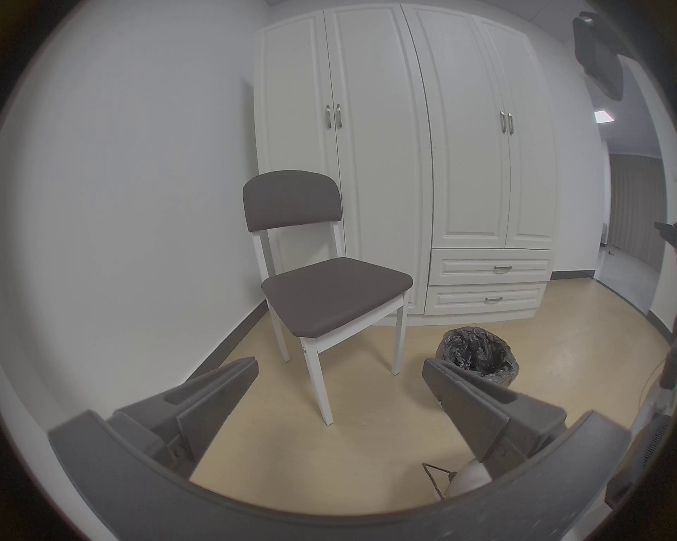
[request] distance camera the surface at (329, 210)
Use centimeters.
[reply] approximately 72.3 cm
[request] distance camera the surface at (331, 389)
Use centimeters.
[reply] approximately 64.2 cm
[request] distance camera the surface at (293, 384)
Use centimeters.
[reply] approximately 66.8 cm
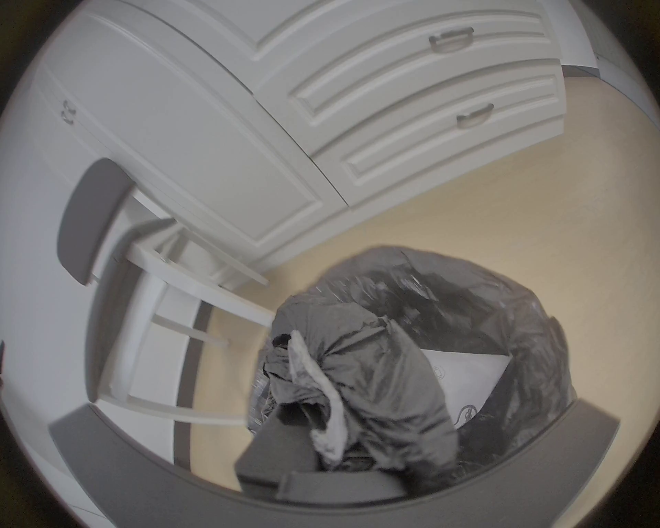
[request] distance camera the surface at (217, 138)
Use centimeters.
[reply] approximately 31.4 cm
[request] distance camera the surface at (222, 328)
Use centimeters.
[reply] approximately 77.2 cm
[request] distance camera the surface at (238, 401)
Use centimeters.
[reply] approximately 46.6 cm
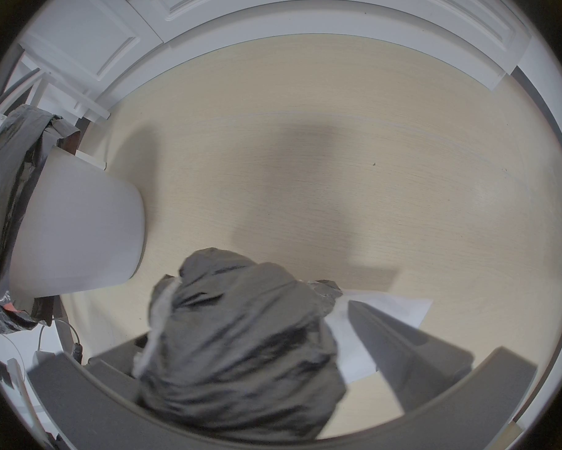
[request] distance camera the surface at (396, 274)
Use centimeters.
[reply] approximately 12.8 cm
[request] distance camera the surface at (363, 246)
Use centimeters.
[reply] approximately 13.8 cm
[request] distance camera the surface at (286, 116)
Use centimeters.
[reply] approximately 17.2 cm
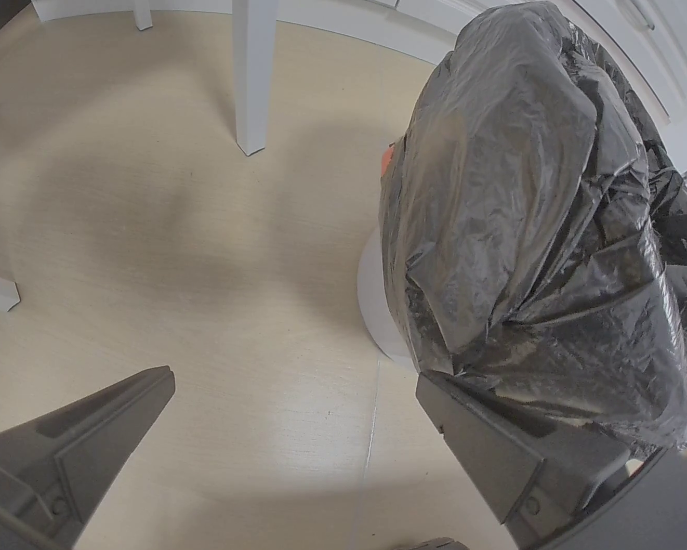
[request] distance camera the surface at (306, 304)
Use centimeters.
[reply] approximately 25.9 cm
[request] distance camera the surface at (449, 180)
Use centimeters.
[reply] approximately 8.1 cm
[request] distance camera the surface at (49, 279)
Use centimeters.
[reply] approximately 17.5 cm
